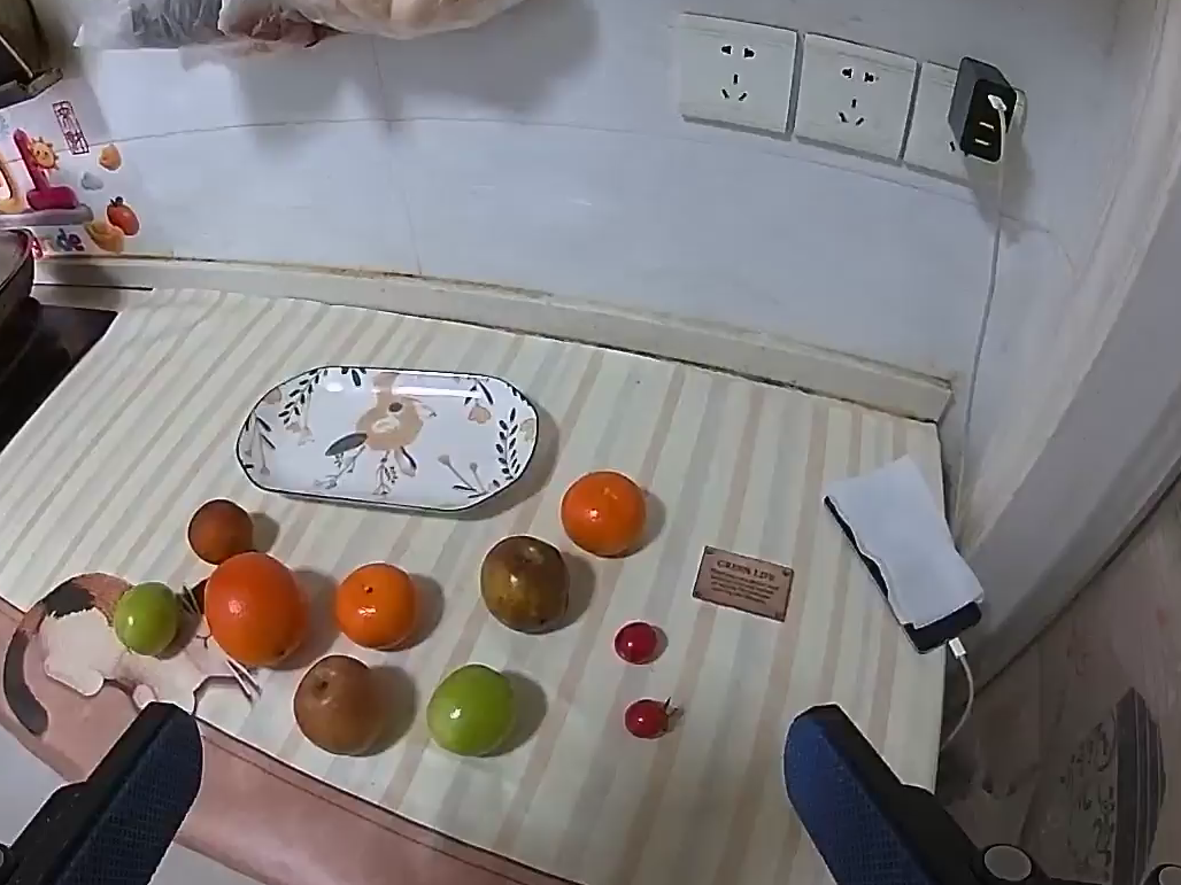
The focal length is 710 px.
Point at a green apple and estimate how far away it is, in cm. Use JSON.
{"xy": [472, 704], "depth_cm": 44.5}
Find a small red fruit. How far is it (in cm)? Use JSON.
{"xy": [639, 642], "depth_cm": 49.1}
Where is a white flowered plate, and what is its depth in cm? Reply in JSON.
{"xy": [409, 440], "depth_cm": 64.7}
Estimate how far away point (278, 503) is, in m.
0.63
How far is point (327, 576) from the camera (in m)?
0.57
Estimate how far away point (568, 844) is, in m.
0.43
